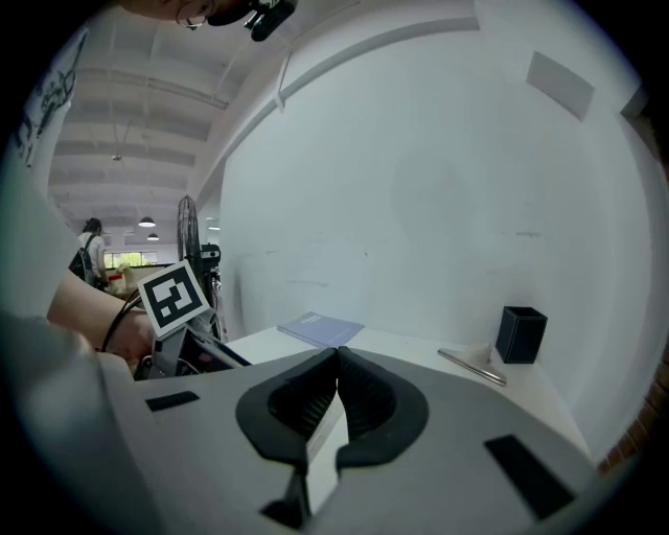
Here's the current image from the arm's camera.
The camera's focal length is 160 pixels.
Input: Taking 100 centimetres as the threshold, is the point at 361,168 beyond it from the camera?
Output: no
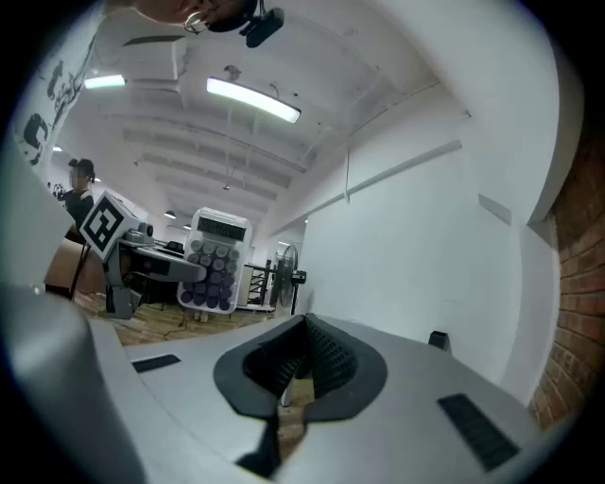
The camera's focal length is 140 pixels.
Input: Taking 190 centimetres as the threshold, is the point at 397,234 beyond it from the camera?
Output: no
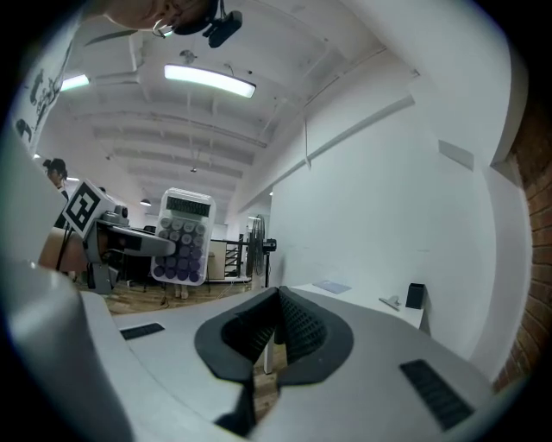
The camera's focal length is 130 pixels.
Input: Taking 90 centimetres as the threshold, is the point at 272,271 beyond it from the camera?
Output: yes
